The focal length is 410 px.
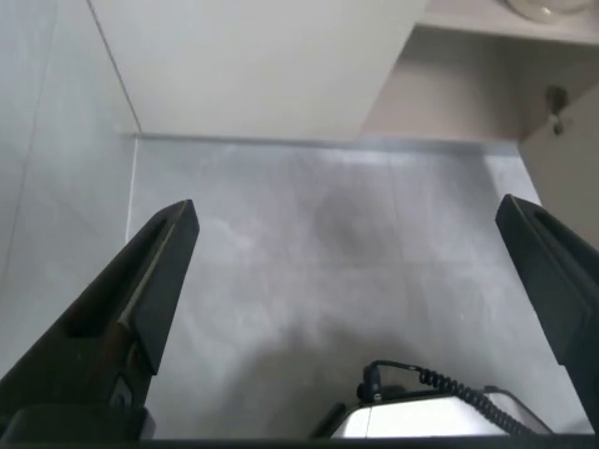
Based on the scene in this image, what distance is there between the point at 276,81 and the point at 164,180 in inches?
13.88

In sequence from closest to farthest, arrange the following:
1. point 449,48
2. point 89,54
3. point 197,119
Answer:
point 89,54 < point 197,119 < point 449,48

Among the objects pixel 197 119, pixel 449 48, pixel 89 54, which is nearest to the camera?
pixel 89 54

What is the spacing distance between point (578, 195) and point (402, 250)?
1.162 feet

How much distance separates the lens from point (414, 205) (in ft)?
3.039

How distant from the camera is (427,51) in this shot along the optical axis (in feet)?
2.929

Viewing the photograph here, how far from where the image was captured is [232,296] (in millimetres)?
801

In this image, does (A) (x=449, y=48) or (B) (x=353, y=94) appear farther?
(A) (x=449, y=48)

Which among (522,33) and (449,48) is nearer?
(522,33)

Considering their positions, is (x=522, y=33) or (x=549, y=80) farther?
(x=549, y=80)

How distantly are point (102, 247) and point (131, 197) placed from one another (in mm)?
182

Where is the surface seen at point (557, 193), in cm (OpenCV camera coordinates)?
(52.2, -6.2, 79.6)

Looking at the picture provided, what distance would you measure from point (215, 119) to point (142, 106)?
0.385 ft

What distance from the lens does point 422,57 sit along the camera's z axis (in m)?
0.887

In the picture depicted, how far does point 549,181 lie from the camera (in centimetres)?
80.7

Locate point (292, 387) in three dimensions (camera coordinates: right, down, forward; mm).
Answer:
(-12, 305, 761)

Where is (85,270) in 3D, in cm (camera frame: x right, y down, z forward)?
(-30.4, 6.5, 59.3)

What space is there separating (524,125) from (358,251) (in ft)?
1.499

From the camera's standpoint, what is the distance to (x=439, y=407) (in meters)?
0.541

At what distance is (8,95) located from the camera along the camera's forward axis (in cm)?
37.6

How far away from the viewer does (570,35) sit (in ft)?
1.955

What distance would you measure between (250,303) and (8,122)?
0.516 m

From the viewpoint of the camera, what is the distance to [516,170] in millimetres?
1003
